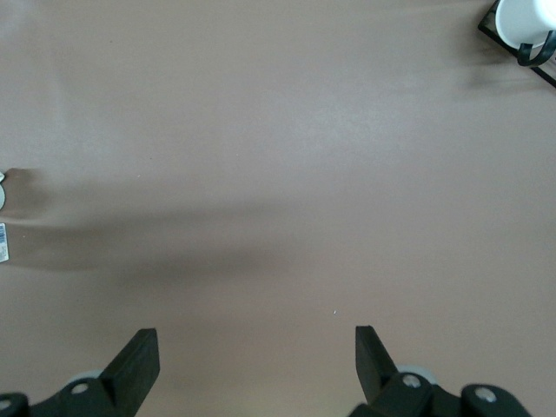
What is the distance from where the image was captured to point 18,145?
23.60 inches

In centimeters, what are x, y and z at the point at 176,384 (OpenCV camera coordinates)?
(-20.8, 35.1, 67.1)

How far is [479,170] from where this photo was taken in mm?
580

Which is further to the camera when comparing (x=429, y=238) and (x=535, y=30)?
(x=429, y=238)

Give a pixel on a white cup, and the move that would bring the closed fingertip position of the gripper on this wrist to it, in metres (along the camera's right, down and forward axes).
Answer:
(526, 21), offset (0.340, -0.312, 0.283)

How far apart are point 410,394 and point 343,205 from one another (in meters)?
0.51

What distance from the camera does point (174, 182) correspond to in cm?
60.2

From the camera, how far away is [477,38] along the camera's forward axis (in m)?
0.55

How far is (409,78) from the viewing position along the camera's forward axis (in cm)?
55.9

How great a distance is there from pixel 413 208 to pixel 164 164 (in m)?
0.45

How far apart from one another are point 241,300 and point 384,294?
10.56 inches

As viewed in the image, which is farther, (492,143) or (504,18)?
(492,143)

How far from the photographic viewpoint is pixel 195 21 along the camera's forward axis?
55.5 centimetres

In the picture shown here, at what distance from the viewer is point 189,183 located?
60.2cm

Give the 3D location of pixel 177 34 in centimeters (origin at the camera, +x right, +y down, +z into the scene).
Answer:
(-17.2, -29.4, 55.9)

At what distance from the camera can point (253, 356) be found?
0.66m

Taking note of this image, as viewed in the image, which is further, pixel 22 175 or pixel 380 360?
pixel 22 175

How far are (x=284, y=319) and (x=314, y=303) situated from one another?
0.211 feet
